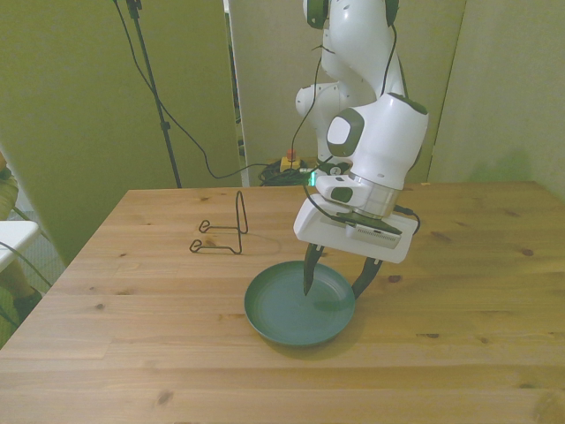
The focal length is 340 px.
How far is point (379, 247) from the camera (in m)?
0.566
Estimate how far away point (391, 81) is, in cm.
64.7
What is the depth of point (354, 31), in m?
0.616
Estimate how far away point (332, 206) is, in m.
0.521
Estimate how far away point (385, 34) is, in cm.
63.0
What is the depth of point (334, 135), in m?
0.572
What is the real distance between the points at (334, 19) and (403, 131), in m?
0.297
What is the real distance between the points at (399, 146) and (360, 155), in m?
0.060
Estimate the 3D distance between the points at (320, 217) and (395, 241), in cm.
13.5
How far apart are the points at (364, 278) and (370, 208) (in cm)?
14.3
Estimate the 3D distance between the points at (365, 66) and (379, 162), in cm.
26.1
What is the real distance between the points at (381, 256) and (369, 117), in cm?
22.7
